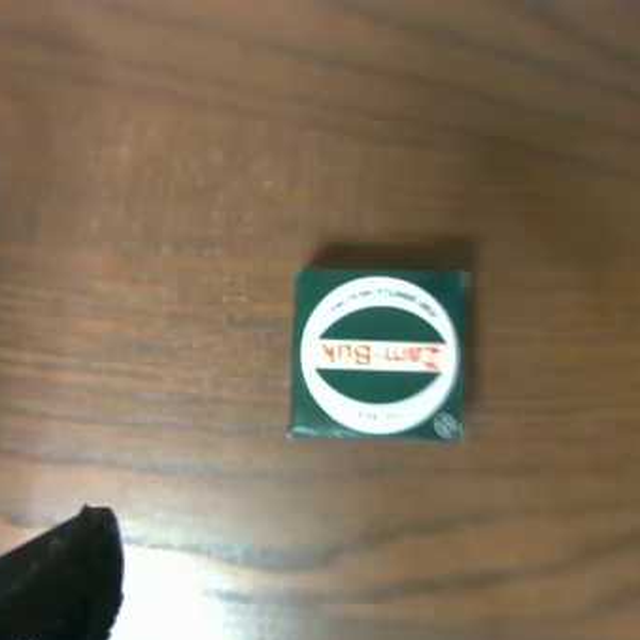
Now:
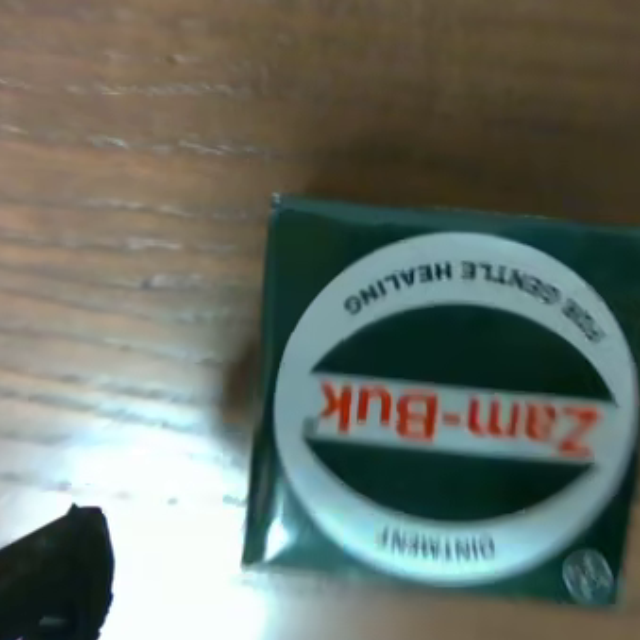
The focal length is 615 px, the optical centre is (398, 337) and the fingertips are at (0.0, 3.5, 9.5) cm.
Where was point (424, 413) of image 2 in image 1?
[365, 353]
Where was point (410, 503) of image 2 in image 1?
[362, 395]
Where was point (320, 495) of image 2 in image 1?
[322, 394]
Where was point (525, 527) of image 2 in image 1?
[414, 403]
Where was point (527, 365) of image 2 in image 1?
[407, 329]
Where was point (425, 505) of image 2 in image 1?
[369, 395]
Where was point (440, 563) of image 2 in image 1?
[377, 424]
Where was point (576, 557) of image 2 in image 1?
[439, 417]
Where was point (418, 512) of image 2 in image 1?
[365, 399]
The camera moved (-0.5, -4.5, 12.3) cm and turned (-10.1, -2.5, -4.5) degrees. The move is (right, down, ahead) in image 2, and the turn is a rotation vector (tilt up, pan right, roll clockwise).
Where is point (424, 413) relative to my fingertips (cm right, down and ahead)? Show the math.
Match in image 1: (365, 353)
Lens distortion: small
Corrected for the turn = (365, 353) rotated by (10.1, 2.5, 4.5) degrees = (395, 242)
Parallax in y = 242 - 413 = -171 px
Pixels from centre = 242 - 337 = -95 px
Depth = (focal length × move down - pixels from centre × move ahead) / parallax = (615 × (-4.5) - (-95) × 12.3) / (-171) = (-2767.5 - (-1168.5)) / (-171) = -1599 / (-171) = 9.4 cm
Right of the camera = (x - centre x) × depth / focal length = (424 - 398) × 9.4 / 615 = 0.4 cm
Down from the camera = (y - centre y) × depth / focal length = (413 - 337) × 9.4 / 615 = 1.2 cm
Offset = (right, down, depth) - fingertips = (0.4, 1.2, 9.4) - (0.0, 3.5, 9.5) = (0.4, -2.3, -0.1) cm
Would closing now pinch that exact spot? no
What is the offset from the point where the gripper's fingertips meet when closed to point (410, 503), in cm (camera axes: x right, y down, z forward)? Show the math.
Match in image 1: (362, 395)
Lens distortion: small
Corrected for the turn = (362, 395) rotated by (10.1, 2.5, 4.5) degrees = (389, 284)
Parallax in y = 284 - 503 = -219 px
Pixels from centre = 284 - 337 = -53 px
Depth = (focal length × move down - pixels from centre × move ahead) / parallax = (615 × (-4.5) - (-53) × 12.3) / (-219) = (-2767.5 - (-651.9)) / (-219) = -2115.6 / (-219) = 9.7 cm
Right of the camera = (x - centre x) × depth / focal length = (410 - 398) × 9.7 / 615 = 0.2 cm
Down from the camera = (y - centre y) × depth / focal length = (503 - 337) × 9.7 / 615 = 2.6 cm
Offset = (right, down, depth) - fingertips = (0.2, 2.6, 9.7) - (0.0, 3.5, 9.5) = (0.2, -0.9, 0.2) cm
Would closing now pinch that exact spot? maybe
